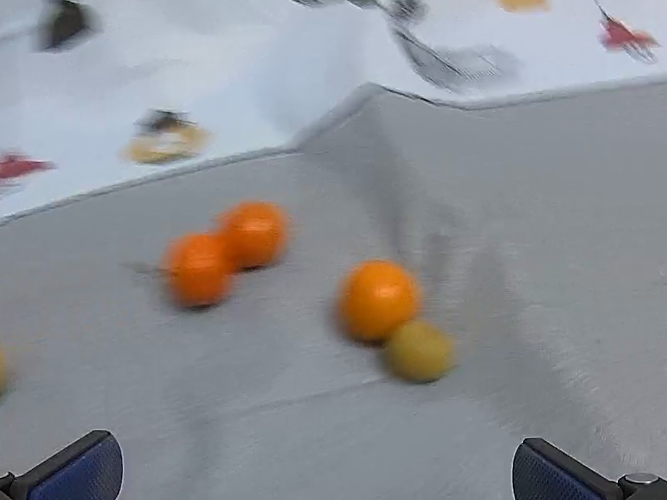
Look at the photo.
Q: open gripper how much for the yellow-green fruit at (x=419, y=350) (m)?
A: 0.031
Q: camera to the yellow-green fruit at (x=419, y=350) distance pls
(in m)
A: 0.271
